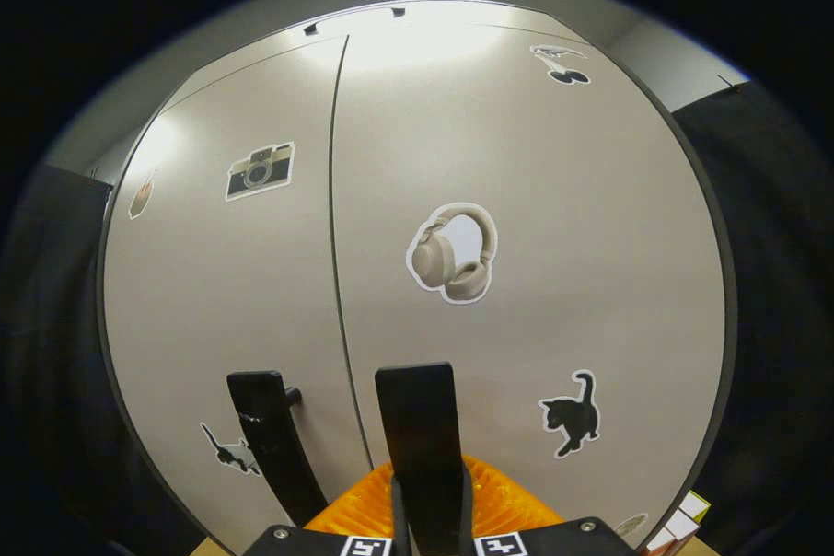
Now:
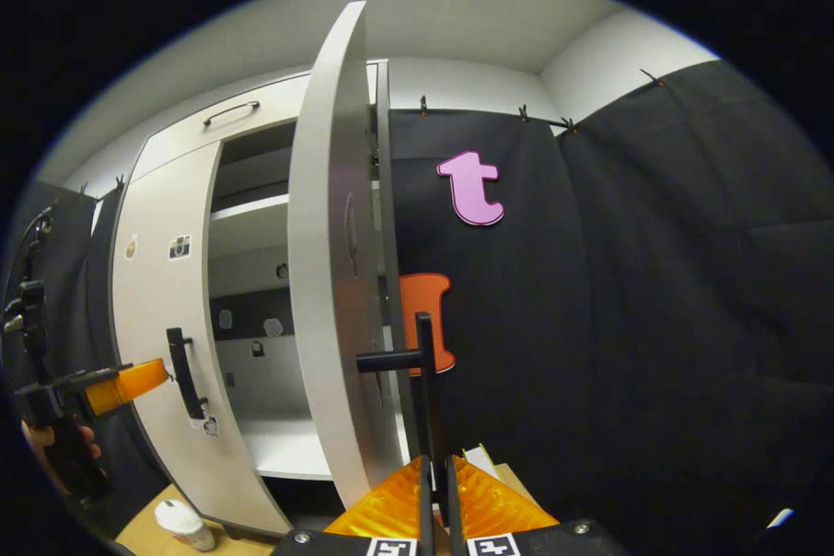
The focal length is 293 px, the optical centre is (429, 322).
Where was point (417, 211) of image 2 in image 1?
hidden
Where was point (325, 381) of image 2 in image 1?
moved
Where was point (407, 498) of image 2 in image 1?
on the gripper
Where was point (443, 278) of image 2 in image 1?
hidden
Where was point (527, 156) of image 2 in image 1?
hidden
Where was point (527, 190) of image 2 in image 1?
hidden
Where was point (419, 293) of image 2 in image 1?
hidden
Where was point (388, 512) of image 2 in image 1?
on the gripper
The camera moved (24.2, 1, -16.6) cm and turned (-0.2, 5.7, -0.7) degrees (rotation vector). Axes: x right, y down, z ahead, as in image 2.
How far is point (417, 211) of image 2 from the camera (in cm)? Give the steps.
Same point in image 1: hidden, so can't triangulate
Estimated depth ≈ 74.5 cm
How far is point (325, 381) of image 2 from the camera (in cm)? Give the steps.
Same point in image 1: it moved, so can't triangulate
Estimated depth ≈ 9.2 cm
